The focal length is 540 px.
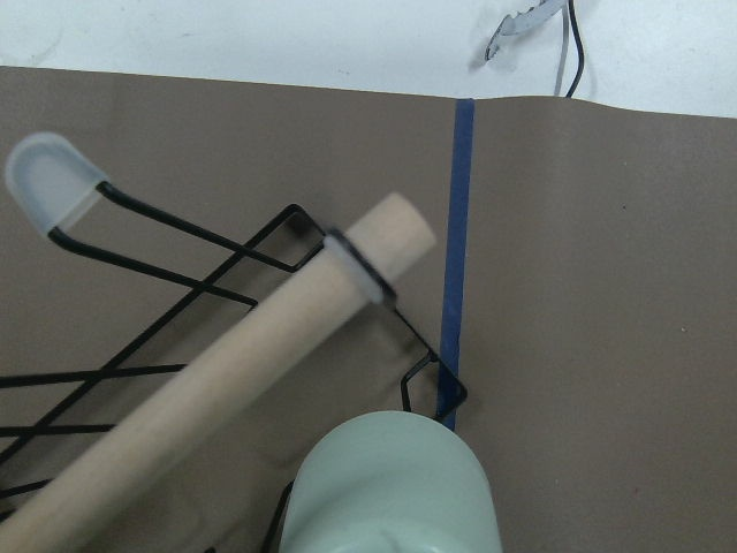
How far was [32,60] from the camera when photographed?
0.404 metres

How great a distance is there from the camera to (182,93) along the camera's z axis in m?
0.295

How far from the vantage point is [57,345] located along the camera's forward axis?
286 millimetres

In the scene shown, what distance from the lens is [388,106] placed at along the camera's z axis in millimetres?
291

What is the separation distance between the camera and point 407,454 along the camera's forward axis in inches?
5.89

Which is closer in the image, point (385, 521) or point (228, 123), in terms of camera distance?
point (385, 521)

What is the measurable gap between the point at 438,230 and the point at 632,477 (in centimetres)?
16.1

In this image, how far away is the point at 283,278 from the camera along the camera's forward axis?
28.5cm

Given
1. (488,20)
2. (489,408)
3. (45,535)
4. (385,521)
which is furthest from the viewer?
(488,20)

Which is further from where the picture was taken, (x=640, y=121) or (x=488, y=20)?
(x=488, y=20)

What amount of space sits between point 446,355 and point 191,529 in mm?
158

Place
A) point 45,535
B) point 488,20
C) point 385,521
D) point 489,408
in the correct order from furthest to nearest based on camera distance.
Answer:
point 488,20, point 489,408, point 385,521, point 45,535

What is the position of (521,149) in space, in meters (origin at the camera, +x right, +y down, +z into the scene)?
(0.081, -0.070, 0.286)

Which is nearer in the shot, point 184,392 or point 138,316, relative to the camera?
point 184,392

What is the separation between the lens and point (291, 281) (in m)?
0.106

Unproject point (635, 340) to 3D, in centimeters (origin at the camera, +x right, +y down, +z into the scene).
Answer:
(13.8, 3.2, 27.8)

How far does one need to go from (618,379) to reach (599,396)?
0.045 ft

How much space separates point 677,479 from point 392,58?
1.078 feet

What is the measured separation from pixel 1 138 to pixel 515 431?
1.050 ft

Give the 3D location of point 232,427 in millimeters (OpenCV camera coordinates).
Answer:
(-71, 77, 278)

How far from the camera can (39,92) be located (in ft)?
0.973

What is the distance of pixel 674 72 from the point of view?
39.6cm

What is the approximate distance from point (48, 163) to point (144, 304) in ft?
0.548
